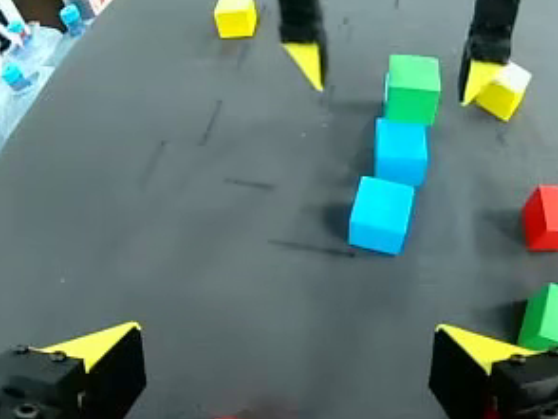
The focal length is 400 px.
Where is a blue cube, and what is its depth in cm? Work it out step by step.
Pixel: (378, 222)
Endpoints: (372, 250), (388, 183)
Size in the image = √((388 - 372)² + (250 - 183)²) = 69 px
True size ≈ 3.7 cm
Depth = focal length · true size / size in the image = 400 · 3.7 / 69 = 21.4 cm
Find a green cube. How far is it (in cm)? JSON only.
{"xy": [412, 82], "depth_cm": 21.1}
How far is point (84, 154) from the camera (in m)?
0.296
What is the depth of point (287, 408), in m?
0.183
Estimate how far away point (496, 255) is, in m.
0.212
